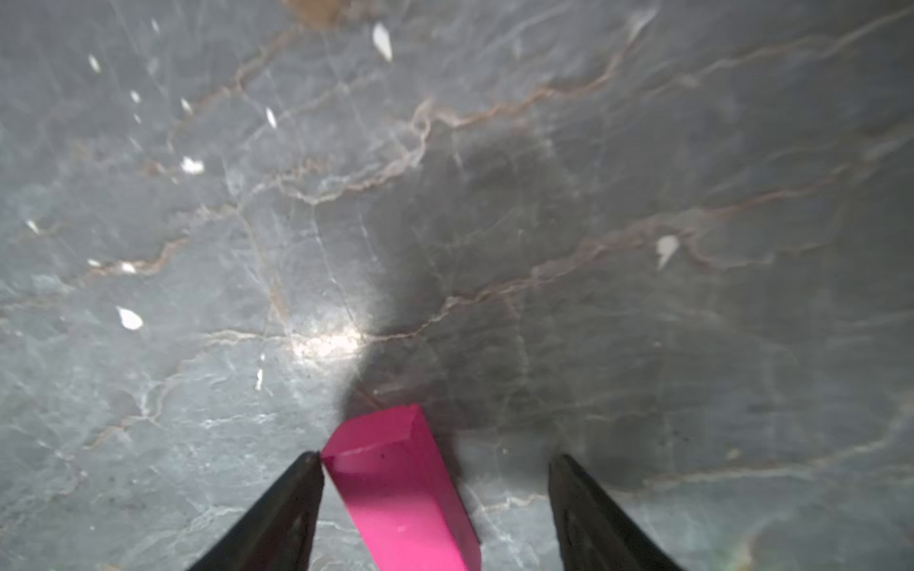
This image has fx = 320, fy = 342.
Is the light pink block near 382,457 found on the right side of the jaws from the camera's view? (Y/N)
N

